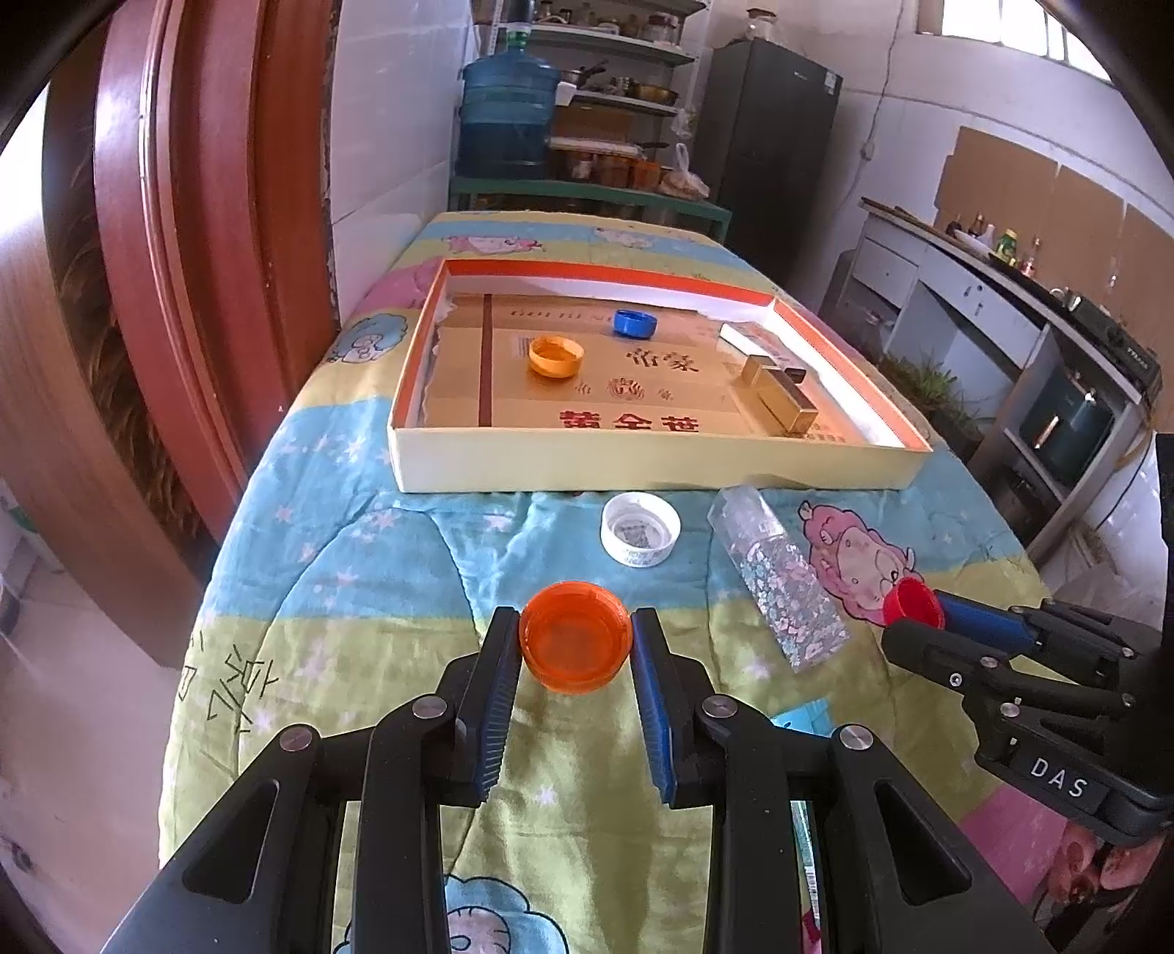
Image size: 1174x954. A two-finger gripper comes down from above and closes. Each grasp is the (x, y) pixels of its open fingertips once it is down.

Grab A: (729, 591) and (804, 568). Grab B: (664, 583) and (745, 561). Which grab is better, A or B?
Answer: A

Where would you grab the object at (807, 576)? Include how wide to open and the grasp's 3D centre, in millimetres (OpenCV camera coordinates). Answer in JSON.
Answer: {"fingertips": [[718, 595], [814, 567]], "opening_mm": 53, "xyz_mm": [77, 31, 169]}

